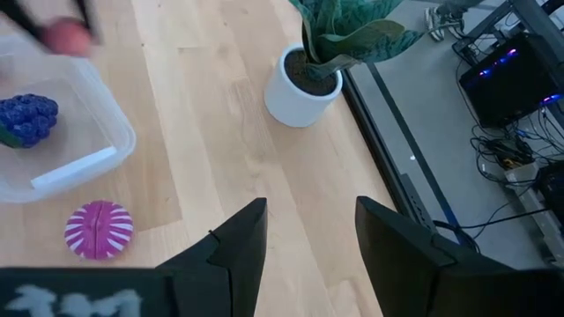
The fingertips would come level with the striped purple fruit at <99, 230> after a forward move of 12.1 centimetres.
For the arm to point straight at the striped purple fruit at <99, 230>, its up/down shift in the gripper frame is 9.4 centimetres down.
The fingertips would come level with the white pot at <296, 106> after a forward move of 29.1 centimetres.
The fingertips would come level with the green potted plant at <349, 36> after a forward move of 18.1 centimetres.
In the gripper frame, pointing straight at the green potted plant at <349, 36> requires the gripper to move up.
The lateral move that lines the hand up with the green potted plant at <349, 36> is 4.8 centimetres right.
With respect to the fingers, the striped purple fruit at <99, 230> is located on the left.
